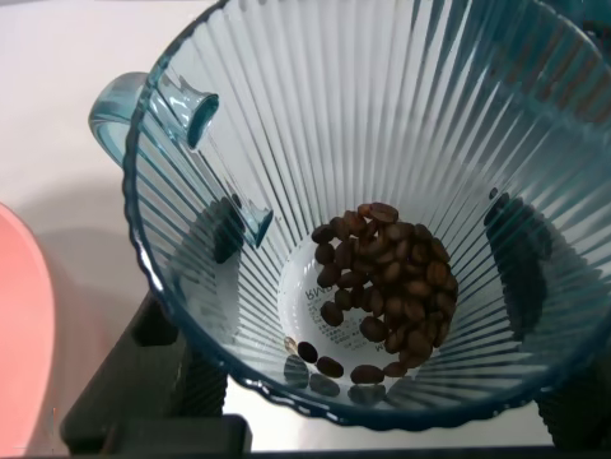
Input: How far is the surface at (x=150, y=22) to the surface at (x=49, y=86)?
Output: 8.4 cm
Input: Is it the case that the surface at (x=54, y=282) is closer to the camera than the surface at (x=49, y=86)?
Output: Yes
Input: the surface at (x=21, y=61) further than 60 cm from cam
Output: No
Input: Can you tell how far the surface at (x=29, y=26) is from the camera?
Output: 32.3 cm
Input: What's the camera depth reading for the surface at (x=521, y=427)?
Output: 15.4 cm
Input: Give me the depth of the surface at (x=150, y=22).
Output: 30.6 cm
Input: how far away is the surface at (x=21, y=61) from the surface at (x=54, y=282)
Output: 25.0 cm
